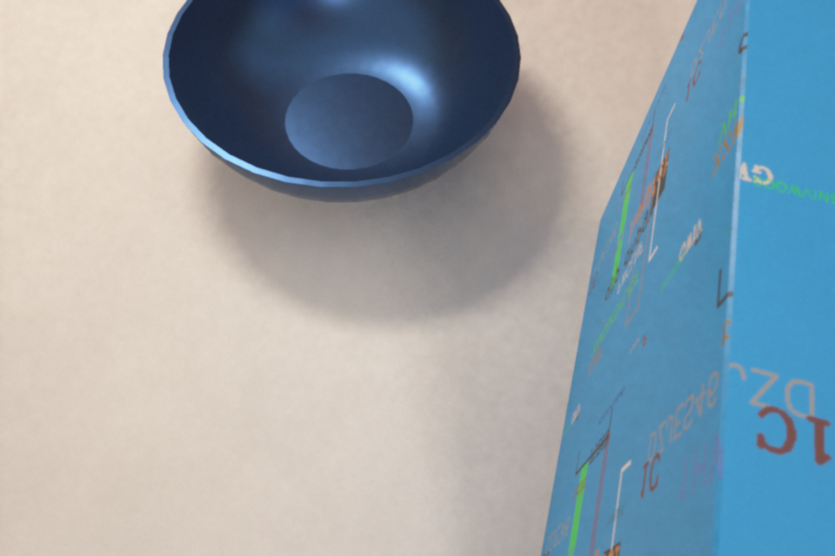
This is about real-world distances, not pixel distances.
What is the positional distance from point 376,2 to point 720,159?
308mm

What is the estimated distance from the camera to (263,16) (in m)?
0.422

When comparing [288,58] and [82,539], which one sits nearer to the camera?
[82,539]

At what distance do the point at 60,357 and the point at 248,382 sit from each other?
9.2cm

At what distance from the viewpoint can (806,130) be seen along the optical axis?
169mm

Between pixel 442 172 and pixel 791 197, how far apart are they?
0.202m

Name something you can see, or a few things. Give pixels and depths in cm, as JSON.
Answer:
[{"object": "bowl", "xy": [341, 89], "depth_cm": 43.0}]

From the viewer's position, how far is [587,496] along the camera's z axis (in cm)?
23.6

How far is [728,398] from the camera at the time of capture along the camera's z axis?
13.4 centimetres

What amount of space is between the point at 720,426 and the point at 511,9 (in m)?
0.402

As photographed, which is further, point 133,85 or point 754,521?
point 133,85

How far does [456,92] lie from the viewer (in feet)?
1.361

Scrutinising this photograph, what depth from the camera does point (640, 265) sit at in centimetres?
24.5

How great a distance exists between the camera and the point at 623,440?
8.10 inches

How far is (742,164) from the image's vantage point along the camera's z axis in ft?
0.534

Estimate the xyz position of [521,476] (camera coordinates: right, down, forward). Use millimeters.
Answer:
(47, 89, 319)

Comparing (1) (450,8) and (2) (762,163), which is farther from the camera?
(1) (450,8)

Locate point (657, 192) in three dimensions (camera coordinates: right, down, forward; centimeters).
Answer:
(8.4, -3.0, 24.9)
